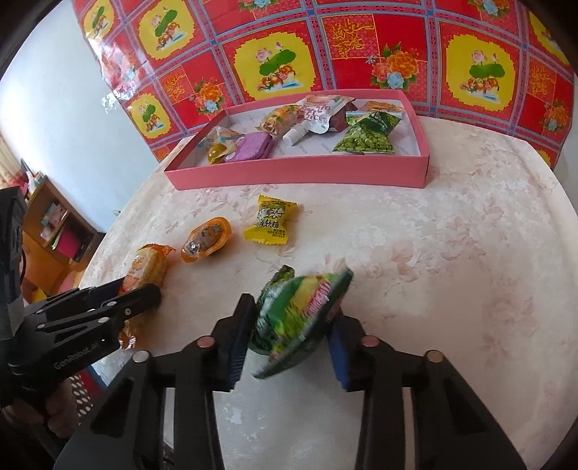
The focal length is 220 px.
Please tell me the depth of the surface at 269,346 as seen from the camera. It's roughly 0.091m from the lens.
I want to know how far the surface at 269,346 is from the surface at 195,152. Estimated: 0.282m.
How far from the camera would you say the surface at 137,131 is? Looks like 0.391m.
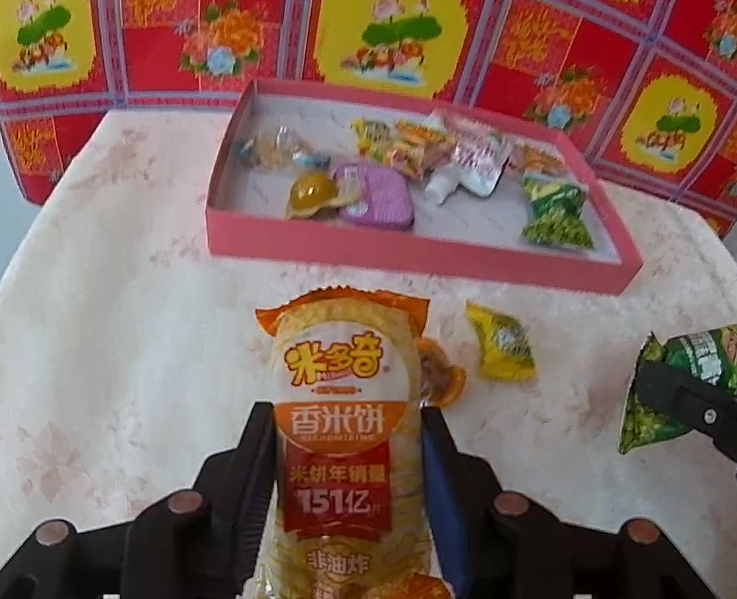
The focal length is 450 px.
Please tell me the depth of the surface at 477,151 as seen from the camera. It's roughly 0.308m from the lens.
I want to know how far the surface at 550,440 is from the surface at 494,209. Estimated: 0.174m.
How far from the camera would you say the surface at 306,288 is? Looks like 0.237m.
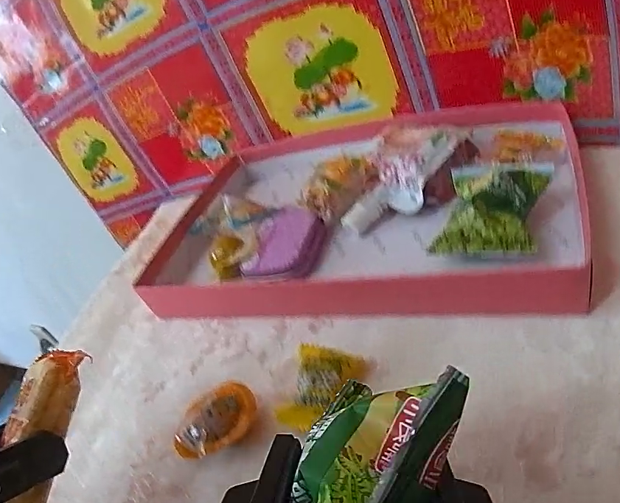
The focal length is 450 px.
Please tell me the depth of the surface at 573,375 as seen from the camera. It's roughly 0.160m from the lens.
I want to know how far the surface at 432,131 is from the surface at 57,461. Estimated: 0.283m.
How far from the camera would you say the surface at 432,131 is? Looks like 0.290m.
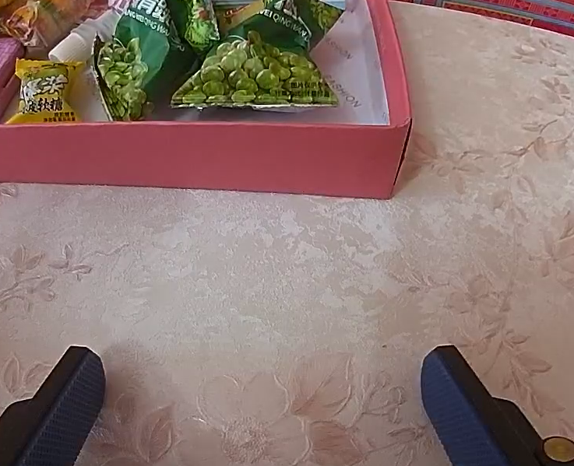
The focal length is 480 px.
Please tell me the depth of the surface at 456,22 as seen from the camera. It's roughly 0.241m from the lens.
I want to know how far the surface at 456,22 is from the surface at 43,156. Estimated: 0.224m.
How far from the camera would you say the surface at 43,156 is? Looks like 0.143m.
